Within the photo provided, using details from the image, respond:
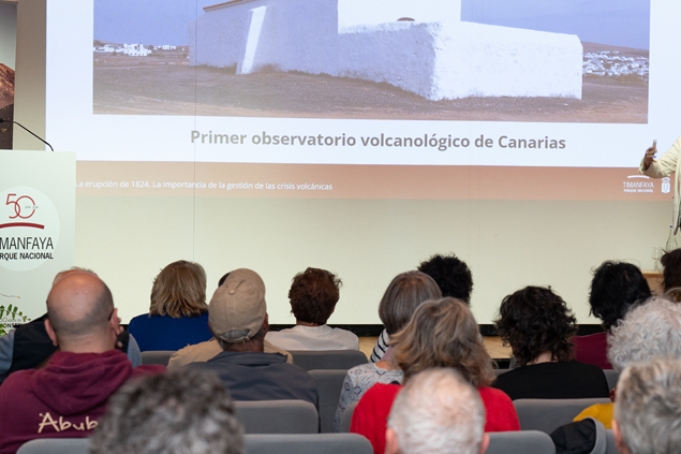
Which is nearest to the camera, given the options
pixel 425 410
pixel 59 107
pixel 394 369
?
pixel 425 410

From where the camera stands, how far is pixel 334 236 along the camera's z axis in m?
8.29

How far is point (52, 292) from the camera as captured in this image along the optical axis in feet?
9.62

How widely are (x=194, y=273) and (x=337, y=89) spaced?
384 centimetres

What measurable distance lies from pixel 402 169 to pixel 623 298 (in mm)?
4310

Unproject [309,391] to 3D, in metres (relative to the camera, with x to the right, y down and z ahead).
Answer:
(-0.09, 0.47, 3.22)

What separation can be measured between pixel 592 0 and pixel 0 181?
460cm

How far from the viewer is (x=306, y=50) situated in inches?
316

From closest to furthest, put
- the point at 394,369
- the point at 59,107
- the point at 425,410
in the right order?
1. the point at 425,410
2. the point at 394,369
3. the point at 59,107

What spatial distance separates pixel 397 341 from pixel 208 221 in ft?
17.3

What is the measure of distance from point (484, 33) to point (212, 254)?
2555 millimetres

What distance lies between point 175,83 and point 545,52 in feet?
8.84

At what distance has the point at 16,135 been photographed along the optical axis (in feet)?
25.8

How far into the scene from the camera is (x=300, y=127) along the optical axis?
26.4ft

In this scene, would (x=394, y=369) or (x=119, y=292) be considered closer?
(x=394, y=369)

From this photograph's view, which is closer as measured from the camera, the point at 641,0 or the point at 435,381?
the point at 435,381

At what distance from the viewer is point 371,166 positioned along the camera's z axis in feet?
26.7

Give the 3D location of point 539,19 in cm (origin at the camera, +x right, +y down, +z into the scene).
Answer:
(148, -154, 820)

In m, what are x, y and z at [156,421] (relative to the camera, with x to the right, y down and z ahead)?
(-0.22, 0.24, 1.40)

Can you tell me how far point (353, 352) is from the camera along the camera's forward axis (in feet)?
13.6

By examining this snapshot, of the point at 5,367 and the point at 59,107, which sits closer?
the point at 5,367

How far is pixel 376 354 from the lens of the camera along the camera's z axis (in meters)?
3.72

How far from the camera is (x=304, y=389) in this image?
10.5ft
